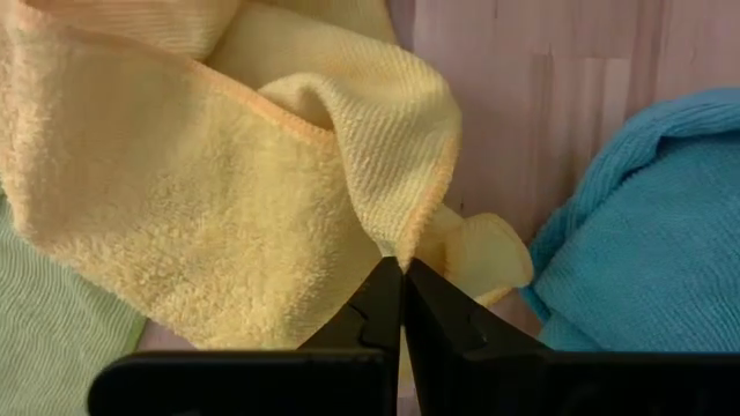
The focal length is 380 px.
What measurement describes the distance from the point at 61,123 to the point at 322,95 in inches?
3.60

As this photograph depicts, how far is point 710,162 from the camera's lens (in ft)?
0.400

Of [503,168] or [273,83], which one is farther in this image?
[503,168]

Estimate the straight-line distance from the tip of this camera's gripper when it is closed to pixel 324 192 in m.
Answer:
0.041

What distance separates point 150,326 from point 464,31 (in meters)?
0.186

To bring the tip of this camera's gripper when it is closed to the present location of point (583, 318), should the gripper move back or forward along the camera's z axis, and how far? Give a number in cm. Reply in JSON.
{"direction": "forward", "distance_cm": 2.6}

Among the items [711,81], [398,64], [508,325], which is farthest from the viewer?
[711,81]

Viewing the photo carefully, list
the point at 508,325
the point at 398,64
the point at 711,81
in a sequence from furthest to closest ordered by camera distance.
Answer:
the point at 711,81 > the point at 398,64 > the point at 508,325

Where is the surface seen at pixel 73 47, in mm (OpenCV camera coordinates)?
(-100, -54, 123)

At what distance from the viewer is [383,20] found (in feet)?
0.487

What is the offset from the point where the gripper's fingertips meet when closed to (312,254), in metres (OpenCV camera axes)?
(-0.031, -0.004, 0.021)

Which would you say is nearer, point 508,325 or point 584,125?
point 508,325

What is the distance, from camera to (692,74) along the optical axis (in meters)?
0.151

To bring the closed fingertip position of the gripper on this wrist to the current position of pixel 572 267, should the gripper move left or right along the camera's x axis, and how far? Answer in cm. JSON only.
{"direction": "right", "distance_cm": 6.6}

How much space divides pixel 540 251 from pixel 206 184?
134 millimetres

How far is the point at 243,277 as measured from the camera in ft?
0.450

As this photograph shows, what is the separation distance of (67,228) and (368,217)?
0.114 metres

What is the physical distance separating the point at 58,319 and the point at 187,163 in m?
0.104

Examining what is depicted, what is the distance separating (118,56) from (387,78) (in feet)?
0.311

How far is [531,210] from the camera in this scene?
6.28 inches

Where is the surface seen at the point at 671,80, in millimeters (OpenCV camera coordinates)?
(122, -53, 151)

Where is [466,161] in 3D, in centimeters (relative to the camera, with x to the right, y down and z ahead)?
(4.0, -2.1, 15.8)

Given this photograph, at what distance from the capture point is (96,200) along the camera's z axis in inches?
5.38

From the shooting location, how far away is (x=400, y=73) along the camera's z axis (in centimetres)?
12.0

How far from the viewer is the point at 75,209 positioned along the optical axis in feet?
0.445

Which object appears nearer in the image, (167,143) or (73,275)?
(167,143)

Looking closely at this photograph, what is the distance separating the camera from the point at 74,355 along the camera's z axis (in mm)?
169
